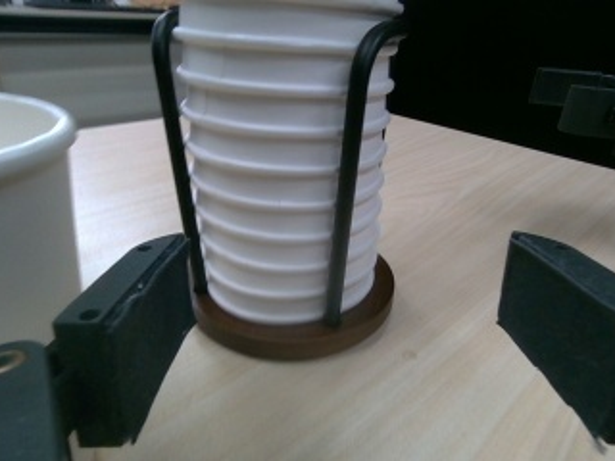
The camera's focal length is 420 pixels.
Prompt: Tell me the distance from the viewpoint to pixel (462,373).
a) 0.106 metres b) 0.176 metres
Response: b

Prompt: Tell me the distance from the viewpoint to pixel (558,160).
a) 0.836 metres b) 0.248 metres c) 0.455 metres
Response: c

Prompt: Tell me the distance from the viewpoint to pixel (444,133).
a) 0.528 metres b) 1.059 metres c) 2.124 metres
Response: a

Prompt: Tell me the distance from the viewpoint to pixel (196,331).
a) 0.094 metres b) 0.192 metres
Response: b

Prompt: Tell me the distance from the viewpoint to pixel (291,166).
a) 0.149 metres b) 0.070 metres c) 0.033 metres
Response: a

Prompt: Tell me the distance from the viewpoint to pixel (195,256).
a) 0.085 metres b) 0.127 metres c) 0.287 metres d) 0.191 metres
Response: d

